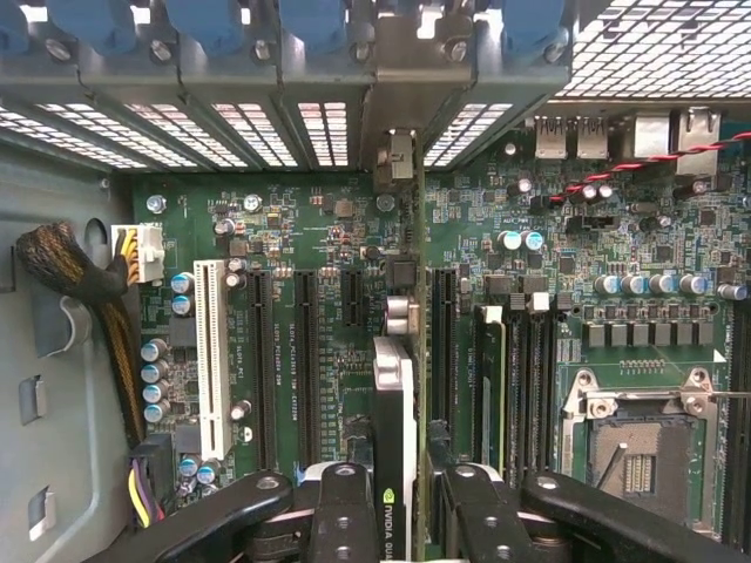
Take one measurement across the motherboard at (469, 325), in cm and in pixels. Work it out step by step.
Actual size ≈ 27.5 cm
Endpoints: (142, 306), (731, 341)
Size in pixels = √((731 - 142)² + (341 - 306)²) = 590 px
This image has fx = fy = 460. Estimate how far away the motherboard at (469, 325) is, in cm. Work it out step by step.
Depth = focal length · actual size / size in pixels = 460 · 27.5 / 590 = 21.4 cm
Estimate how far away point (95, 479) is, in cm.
18.2
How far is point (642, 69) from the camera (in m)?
0.143
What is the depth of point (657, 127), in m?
0.181
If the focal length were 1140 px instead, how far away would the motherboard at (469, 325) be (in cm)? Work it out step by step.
Depth = focal length · actual size / size in pixels = 1140 · 27.5 / 590 = 53.1 cm
